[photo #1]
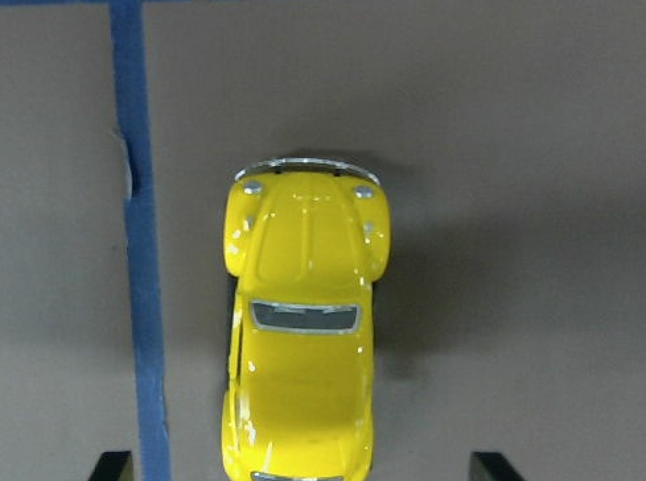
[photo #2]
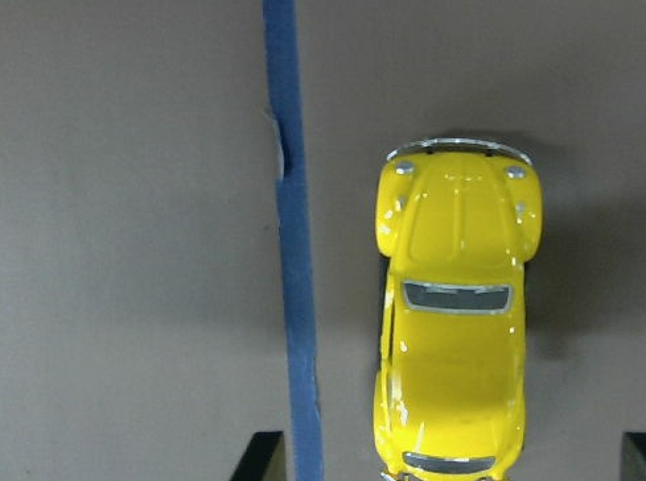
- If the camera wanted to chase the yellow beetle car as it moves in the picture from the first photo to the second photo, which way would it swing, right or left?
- Right.
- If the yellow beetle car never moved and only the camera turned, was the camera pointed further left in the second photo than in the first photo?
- Yes.
